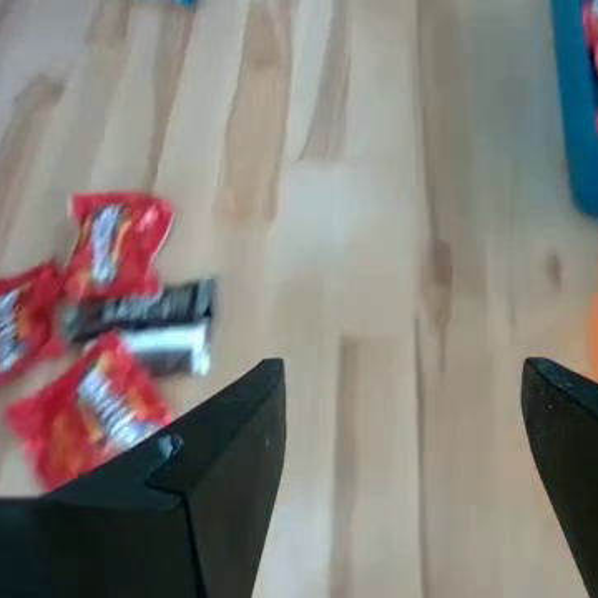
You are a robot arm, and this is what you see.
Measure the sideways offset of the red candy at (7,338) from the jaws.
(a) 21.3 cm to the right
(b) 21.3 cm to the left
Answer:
(b) 21.3 cm to the left
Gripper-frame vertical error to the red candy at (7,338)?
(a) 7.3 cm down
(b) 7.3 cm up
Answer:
(a) 7.3 cm down
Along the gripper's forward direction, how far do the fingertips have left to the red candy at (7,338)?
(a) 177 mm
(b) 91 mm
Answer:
(a) 177 mm
